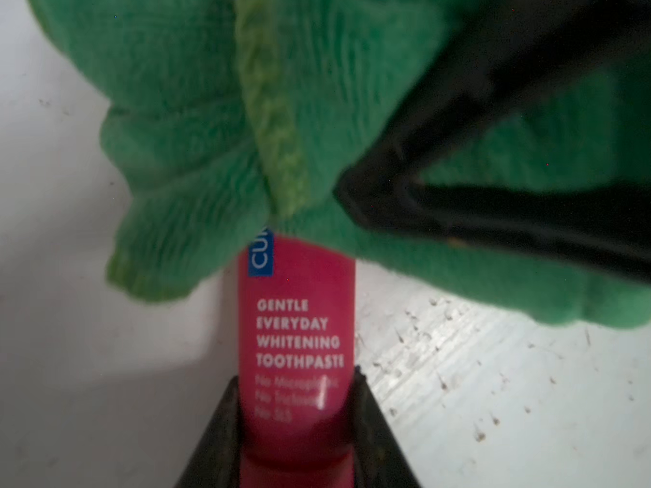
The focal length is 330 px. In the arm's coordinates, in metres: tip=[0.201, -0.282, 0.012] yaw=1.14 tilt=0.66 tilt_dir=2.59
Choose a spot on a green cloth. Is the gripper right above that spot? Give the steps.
Green cloth: pixel (181, 70)
Going straight down, the gripper lands at: (291, 388)
Error right in the image ≈ -0.023 m
Error up in the image ≈ 0.063 m
Image right, in the arm's axes = (cos(yaw), sin(yaw)) = (cos(1.14), sin(1.14)) = (0.418, 0.909)
Image up, in the arm's axes = (-sin(yaw), cos(yaw)) = (-0.909, 0.418)
Move = error right * image right + error up * image up = -0.023 * (0.418, 0.909) + 0.063 * (-0.909, 0.418) = (-0.067, 0.005) m
Goal = tip + move = (0.201, -0.282) + (-0.067, 0.005) = (0.134, -0.277) m
Distance to move = sqrt((-0.067)^2 + 0.005^2) = 0.067 m
Lined up (within 0.02 m)? 0.067 >= 0.02, so no
